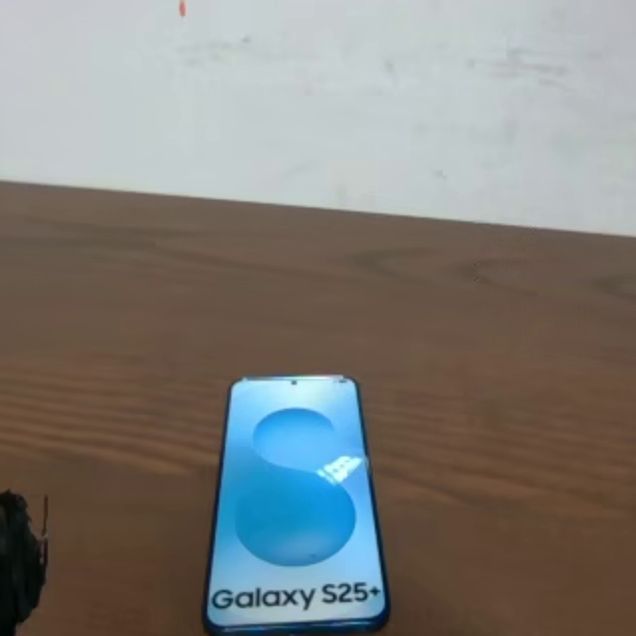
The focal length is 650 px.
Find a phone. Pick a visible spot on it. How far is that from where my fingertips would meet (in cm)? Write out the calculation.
Where the fingertips would meet: pixel (344, 557), depth ~ 9.5 cm
Phone: pixel (296, 577), depth ~ 27.0 cm
Forward = object depth - fingertip depth = 27.0 - 9.5 = 17.5 cm
Right of the fingertips ~ -2.2 cm
Down from the fingertips ~ 7.1 cm
Straight-line distance = sqrt(forward**2 + right**2 + down**2) = sqrt(17.5**2 + (-2.2)**2 + 7.1**2) = 19.0 cm
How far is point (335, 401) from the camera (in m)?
0.365
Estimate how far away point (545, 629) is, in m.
0.266
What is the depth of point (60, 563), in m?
0.278
